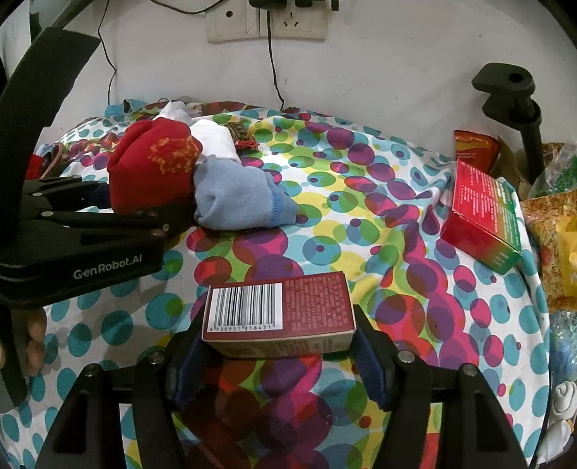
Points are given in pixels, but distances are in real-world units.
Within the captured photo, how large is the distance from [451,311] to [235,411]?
14.0cm

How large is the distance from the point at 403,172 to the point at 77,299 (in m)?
0.306

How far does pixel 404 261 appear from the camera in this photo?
5.84 inches

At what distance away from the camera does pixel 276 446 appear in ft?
0.250

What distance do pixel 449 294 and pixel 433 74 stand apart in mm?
254

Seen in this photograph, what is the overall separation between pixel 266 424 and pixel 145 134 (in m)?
0.168

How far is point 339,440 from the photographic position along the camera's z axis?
0.078 metres

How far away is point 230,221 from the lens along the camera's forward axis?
147mm

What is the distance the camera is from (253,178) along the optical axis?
0.154 meters

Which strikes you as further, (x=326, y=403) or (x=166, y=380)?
(x=326, y=403)

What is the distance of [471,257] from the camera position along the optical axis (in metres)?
0.152

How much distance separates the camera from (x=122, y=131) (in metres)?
0.312

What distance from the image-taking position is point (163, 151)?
12.0cm

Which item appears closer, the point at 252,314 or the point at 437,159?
the point at 252,314

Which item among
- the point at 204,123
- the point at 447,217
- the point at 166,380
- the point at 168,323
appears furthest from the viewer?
the point at 204,123

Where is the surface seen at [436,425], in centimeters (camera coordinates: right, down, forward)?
(8.0, 9.8, 7.7)

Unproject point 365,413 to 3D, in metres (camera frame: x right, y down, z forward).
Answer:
(0.038, 0.085, 0.087)

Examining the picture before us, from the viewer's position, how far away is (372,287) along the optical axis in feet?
0.413

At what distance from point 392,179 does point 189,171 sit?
0.180m

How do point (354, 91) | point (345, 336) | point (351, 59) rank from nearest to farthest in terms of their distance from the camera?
point (345, 336) → point (351, 59) → point (354, 91)

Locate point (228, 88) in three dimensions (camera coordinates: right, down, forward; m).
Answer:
(-0.089, -0.226, 0.309)

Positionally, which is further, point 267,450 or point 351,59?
point 351,59
